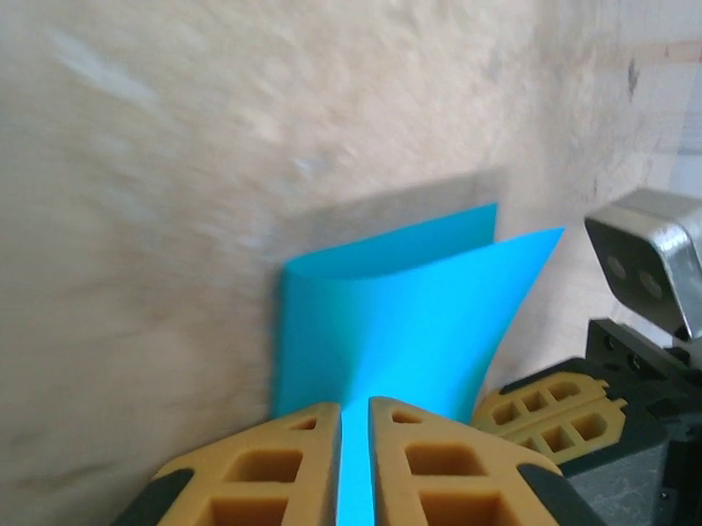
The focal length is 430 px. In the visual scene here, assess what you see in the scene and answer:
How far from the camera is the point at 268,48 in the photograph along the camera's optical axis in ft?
0.213

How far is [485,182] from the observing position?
132 millimetres

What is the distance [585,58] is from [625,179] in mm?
159

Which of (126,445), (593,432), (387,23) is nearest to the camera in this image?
(126,445)

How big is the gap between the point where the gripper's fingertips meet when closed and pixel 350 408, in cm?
0.6

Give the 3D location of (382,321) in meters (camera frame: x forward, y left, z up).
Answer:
(0.098, -0.008, -0.014)

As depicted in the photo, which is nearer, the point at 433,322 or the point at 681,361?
the point at 433,322

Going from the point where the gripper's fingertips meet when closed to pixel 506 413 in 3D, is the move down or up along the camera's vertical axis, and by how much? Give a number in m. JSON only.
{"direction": "down", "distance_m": 0.027}

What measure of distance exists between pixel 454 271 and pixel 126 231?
8.4 centimetres

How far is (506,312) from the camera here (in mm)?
151

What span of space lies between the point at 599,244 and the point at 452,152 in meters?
0.085

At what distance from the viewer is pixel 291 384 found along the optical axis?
8.3cm

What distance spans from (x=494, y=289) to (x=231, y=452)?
97mm

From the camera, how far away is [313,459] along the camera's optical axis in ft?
0.217

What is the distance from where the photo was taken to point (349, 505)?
0.365ft

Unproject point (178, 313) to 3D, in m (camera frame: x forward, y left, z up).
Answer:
(0.063, 0.025, -0.008)

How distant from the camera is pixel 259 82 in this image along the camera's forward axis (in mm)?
65

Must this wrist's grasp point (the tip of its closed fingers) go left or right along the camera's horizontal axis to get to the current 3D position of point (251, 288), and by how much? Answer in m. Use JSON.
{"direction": "left", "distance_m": 0.017}

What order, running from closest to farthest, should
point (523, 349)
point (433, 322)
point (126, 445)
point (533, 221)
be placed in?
point (126, 445) < point (433, 322) < point (533, 221) < point (523, 349)

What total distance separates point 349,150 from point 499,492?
0.062 m

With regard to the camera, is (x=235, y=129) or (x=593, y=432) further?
(x=593, y=432)

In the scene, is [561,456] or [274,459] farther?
[561,456]

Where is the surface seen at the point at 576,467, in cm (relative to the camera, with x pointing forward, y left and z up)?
(13.0, -7.1, -6.4)

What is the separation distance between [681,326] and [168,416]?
15.4cm

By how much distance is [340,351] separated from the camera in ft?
0.298

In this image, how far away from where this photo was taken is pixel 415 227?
0.106 meters

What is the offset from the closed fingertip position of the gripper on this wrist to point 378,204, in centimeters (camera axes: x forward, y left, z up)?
(0.0, -0.6, 4.7)
